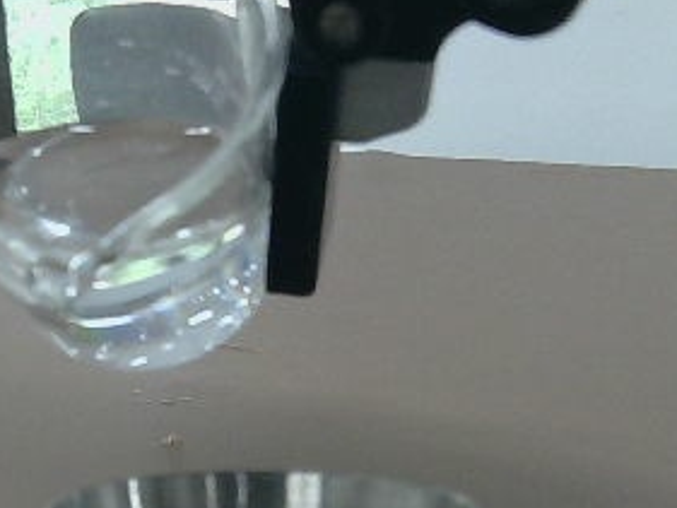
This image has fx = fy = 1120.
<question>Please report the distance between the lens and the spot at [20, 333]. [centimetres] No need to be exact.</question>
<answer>66</answer>
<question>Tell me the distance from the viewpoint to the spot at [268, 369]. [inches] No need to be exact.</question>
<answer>25</answer>
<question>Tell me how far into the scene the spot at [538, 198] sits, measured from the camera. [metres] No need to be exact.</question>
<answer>1.00</answer>
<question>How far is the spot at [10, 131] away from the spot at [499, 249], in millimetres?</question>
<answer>740</answer>
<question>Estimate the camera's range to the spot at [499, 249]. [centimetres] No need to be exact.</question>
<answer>86</answer>
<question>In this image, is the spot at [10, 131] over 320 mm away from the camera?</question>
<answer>no</answer>
